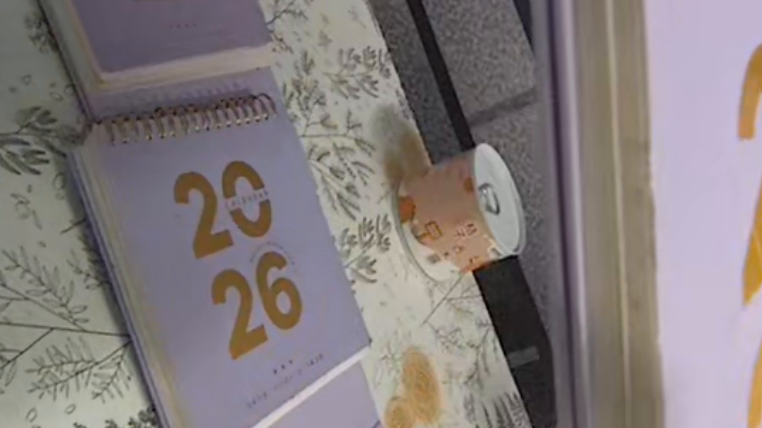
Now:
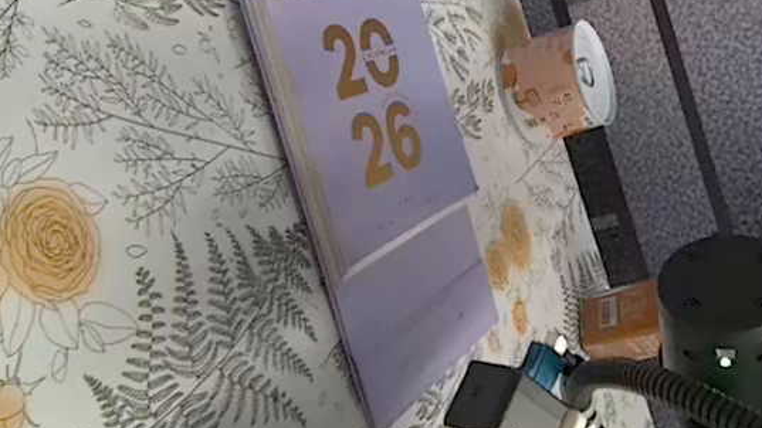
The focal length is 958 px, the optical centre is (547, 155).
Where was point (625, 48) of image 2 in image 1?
[533, 169]
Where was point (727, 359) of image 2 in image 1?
moved
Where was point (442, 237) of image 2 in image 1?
[329, 403]
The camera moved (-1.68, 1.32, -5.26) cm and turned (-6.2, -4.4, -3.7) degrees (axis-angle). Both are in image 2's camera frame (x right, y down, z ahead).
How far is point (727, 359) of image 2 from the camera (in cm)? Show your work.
Same point in image 1: it moved, so can't triangulate
Depth ≈ 36.3 cm
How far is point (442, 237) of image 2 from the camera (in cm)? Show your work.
Same point in image 1: (329, 403)
Lens distortion: small, but non-square pixels can throw off triangulation
Depth ≈ 56.6 cm
